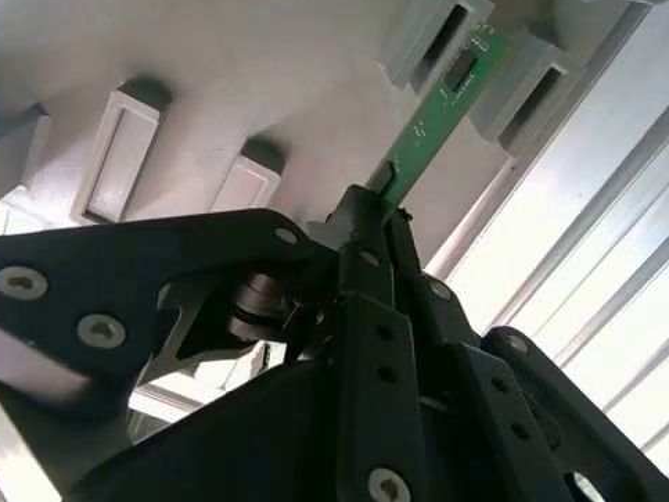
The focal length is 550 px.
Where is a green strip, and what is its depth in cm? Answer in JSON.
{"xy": [455, 92], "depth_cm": 15.2}
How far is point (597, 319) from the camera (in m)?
0.253
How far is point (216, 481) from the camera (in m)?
0.065
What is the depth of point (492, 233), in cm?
23.2
